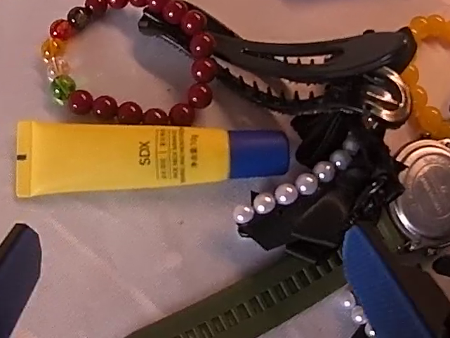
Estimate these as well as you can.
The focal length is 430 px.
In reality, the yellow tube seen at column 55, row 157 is 2.3 cm wide.
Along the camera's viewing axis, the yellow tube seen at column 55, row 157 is 15.0 cm out.
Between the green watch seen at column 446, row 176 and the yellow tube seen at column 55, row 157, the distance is 15.4 cm.
